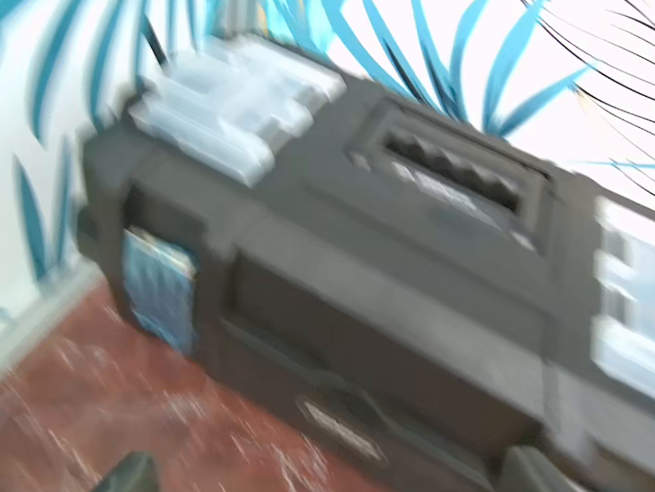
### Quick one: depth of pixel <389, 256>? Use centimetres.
22.9 centimetres.

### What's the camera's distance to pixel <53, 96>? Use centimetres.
34.5 centimetres.

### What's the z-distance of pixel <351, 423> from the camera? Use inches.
11.2 inches.

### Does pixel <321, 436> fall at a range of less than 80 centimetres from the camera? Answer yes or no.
Yes.

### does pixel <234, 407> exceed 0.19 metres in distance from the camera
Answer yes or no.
Yes.

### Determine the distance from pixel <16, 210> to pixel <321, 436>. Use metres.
0.292 metres.

